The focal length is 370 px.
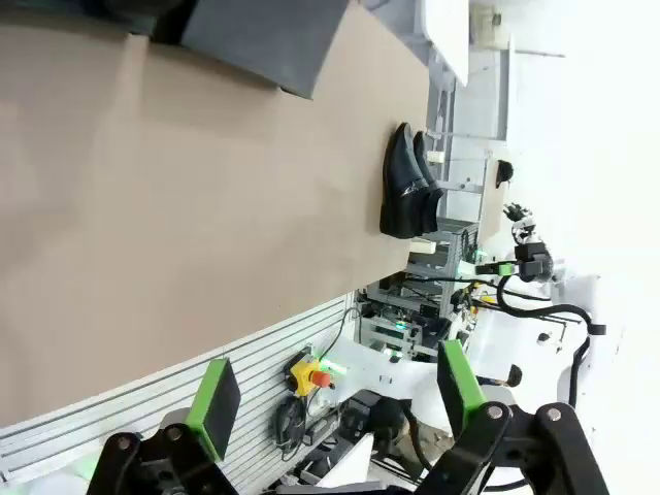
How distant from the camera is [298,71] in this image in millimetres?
422

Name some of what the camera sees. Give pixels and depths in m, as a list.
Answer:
- stand (268, 37): 0.359 m

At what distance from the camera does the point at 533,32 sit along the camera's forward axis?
338.2 centimetres

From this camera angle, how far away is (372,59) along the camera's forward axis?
696mm

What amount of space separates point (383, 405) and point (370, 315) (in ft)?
2.67

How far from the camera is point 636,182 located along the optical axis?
293.7 cm

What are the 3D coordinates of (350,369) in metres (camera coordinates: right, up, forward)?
(0.051, -0.315, 0.989)

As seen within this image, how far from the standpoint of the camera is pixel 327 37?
429mm

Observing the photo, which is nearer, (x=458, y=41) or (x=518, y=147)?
(x=458, y=41)

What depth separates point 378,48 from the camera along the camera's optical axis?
710 millimetres

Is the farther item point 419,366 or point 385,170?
point 419,366

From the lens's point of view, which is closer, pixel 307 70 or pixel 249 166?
pixel 307 70

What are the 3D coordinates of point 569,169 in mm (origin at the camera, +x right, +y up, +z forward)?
(2528, 893, 3365)

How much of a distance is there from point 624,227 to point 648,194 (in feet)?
1.53

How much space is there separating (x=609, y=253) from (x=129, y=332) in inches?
164.63

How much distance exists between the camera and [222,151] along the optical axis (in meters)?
0.43

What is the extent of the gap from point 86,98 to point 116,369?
0.931ft

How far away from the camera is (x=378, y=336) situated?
9.765ft
